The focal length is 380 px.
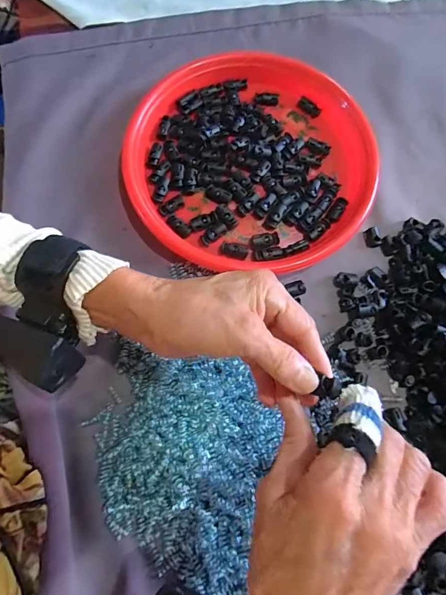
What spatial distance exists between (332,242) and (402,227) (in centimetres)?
9.0

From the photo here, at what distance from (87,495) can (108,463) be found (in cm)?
3.3

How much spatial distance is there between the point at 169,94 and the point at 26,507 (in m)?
0.395

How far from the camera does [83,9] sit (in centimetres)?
45.0

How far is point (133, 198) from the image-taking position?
36.8 centimetres

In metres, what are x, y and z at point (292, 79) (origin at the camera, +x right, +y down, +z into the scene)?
(0.078, -0.244, 0.406)

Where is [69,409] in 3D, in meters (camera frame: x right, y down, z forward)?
(-0.135, 0.096, 0.351)

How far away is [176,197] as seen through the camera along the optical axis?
1.278 feet

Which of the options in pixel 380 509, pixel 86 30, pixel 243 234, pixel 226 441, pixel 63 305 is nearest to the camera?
pixel 380 509

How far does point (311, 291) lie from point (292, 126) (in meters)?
0.189

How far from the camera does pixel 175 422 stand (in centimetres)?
32.6

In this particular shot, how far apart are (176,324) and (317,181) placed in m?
0.253

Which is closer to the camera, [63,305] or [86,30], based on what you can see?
[63,305]

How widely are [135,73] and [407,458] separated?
0.457 m

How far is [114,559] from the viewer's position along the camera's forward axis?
327 millimetres

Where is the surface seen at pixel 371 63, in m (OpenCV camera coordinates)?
(0.183, -0.288, 0.442)

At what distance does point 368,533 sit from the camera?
181 mm

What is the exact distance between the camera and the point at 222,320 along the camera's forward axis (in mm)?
221

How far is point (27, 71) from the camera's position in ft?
1.408

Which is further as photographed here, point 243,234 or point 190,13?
point 190,13

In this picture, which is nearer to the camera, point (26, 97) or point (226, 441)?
point (226, 441)

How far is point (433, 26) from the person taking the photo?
45.1 centimetres

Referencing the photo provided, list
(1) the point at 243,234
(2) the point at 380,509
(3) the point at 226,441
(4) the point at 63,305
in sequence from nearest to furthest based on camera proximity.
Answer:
(2) the point at 380,509 → (4) the point at 63,305 → (3) the point at 226,441 → (1) the point at 243,234
